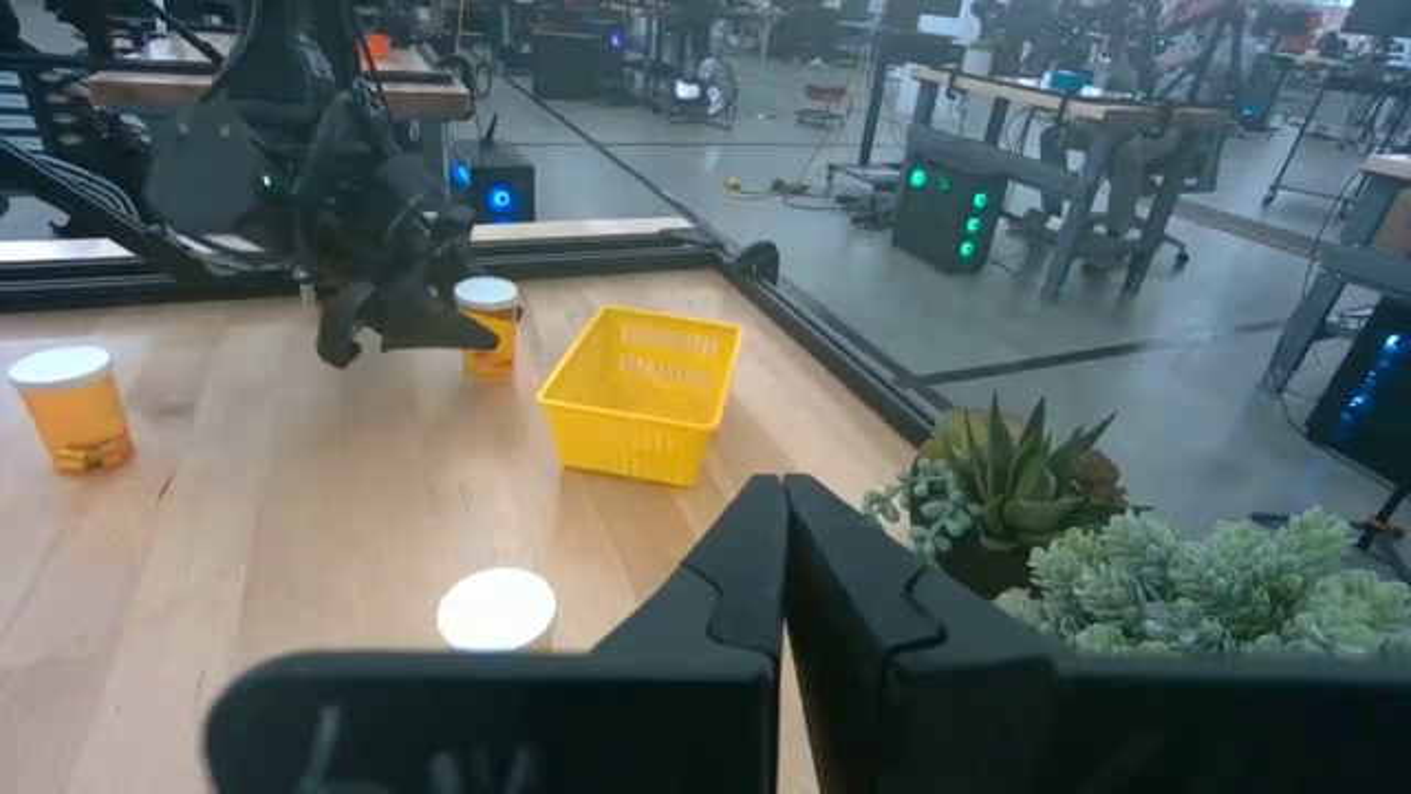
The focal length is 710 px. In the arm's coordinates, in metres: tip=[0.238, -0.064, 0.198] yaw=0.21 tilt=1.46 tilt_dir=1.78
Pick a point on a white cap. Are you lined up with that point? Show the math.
White cap: at (497, 607)
Going straight down, the gripper lands: below the image
Gap right in the image ≈ -0.080 m
Gap up in the image ≈ 0.117 m
Image right, in the arm's axes = (cos(yaw), sin(yaw)) = (cos(0.21), sin(0.21)) = (0.978, 0.208)
Image up, in the arm's axes = (-sin(yaw), cos(yaw)) = (-0.208, 0.978)
Move = gap right × image right + gap up × image up = -0.080 × (0.978, 0.208) + 0.117 × (-0.208, 0.978) = (-0.103, 0.098) m
Goal = tip + move = (0.238, -0.064) + (-0.103, 0.098) = (0.135, 0.034) m
Length of the move = √((-0.103)² + 0.098²) = 0.142 m
Lined up (within 0.02 m)? 0.142 ≥ 0.02, so no
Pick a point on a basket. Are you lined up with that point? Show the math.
Basket: at (605, 420)
Going straight down, the gripper lands: below the image
Gap right in the image ≈ -0.061 m
Gap up in the image ≈ 0.291 m
Image right, in the arm's axes = (cos(yaw), sin(yaw)) = (cos(0.21), sin(0.21)) = (0.978, 0.208)
Image up, in the arm's axes = (-sin(yaw), cos(yaw)) = (-0.208, 0.978)
Move = gap right × image right + gap up × image up = -0.061 × (0.978, 0.208) + 0.291 × (-0.208, 0.978) = (-0.120, 0.272) m
Goal = tip + move = (0.238, -0.064) + (-0.120, 0.272) = (0.118, 0.208) m
Length of the move = √((-0.120)² + 0.272²) = 0.297 m
Lined up (within 0.02 m)? 0.297 ≥ 0.02, so no
